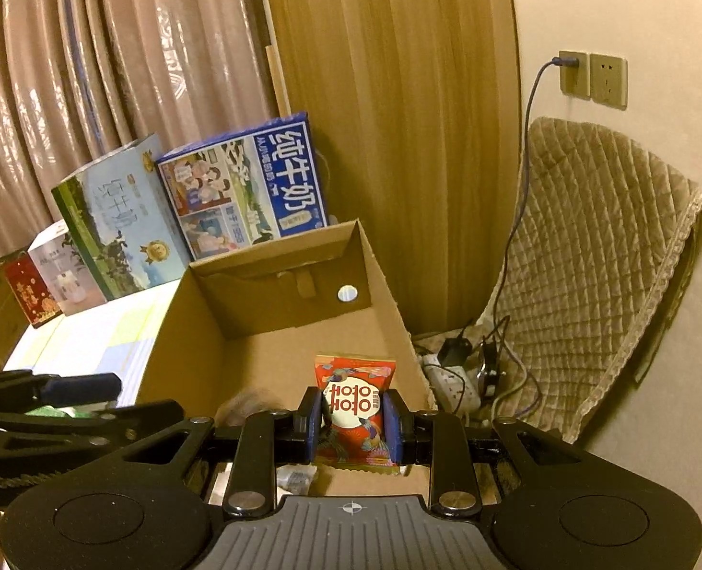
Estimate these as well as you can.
**Question:** Give me the depth of the spot at pixel (x=502, y=118). No need to be exact.
**Answer:** Around 0.69 m.

**Question:** Give me the depth of the spot at pixel (x=497, y=120). No need to be exact.
**Answer:** Around 0.69 m.

**Question:** Give me the depth of the spot at pixel (x=578, y=456). No need to be exact.
**Answer:** Around 0.06 m.

**Question:** Give me the depth of the spot at pixel (x=596, y=235). No need to be exact.
**Answer:** Around 0.49 m.

